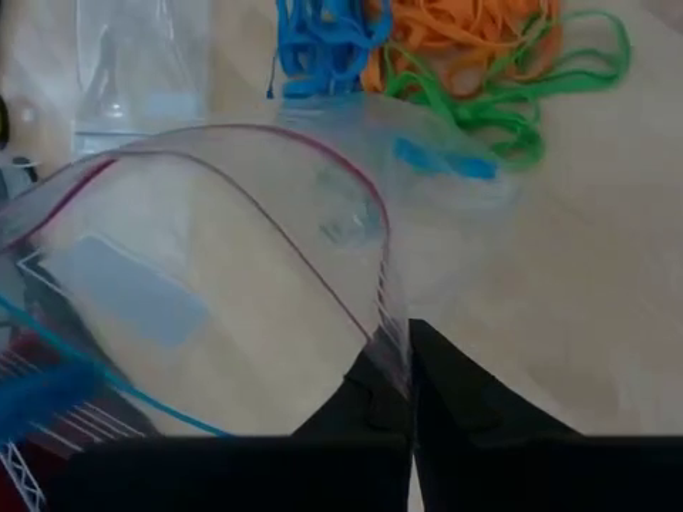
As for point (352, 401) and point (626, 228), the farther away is point (626, 228).
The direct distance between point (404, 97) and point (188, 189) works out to nineteen centimetres.
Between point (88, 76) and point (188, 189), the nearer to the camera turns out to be point (188, 189).
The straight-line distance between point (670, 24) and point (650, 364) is sixteen centimetres.
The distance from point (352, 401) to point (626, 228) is twenty-one centimetres.
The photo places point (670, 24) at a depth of twenty centimetres.
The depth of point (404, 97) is twenty-seven centimetres.
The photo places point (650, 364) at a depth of twenty-three centimetres.
